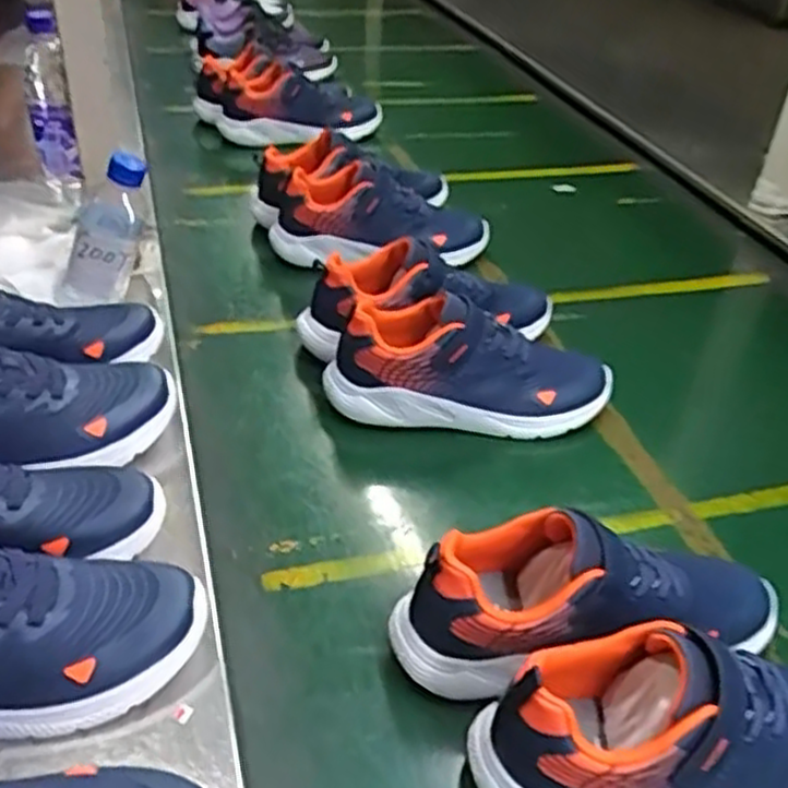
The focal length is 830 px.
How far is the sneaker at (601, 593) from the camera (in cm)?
53.6
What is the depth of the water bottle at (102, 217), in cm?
74.5
